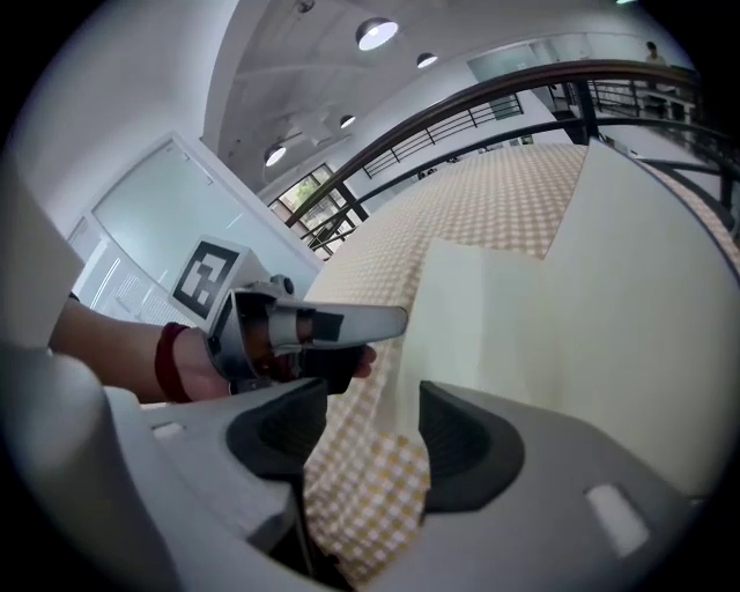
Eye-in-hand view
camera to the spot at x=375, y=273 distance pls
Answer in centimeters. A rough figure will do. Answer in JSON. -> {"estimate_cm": 39}
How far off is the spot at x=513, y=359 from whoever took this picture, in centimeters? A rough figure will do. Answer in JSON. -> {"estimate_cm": 13}
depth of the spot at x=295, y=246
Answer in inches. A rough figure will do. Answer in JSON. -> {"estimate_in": 65}
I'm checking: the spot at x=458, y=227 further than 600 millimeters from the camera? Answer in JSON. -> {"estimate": false}
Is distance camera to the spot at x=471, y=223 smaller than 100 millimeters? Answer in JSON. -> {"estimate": false}
